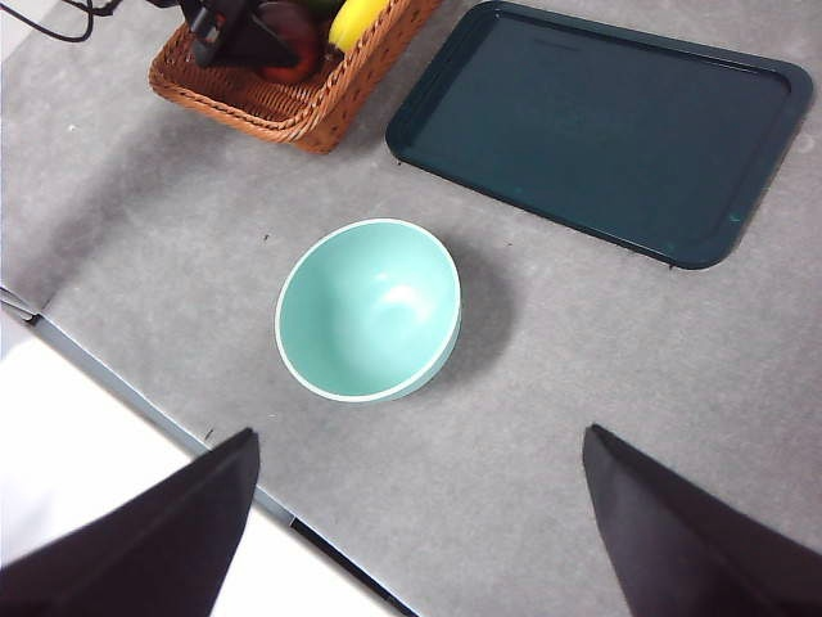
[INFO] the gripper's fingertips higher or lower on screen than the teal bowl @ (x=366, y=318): lower
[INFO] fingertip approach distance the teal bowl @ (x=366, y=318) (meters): 0.259
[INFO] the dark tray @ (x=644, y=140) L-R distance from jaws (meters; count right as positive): 0.151
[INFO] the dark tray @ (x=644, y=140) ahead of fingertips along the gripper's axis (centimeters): 30.6
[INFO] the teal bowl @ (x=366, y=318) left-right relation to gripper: left
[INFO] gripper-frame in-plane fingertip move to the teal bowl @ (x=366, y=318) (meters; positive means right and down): [-0.038, 0.077]
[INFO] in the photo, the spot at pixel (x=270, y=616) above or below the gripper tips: below
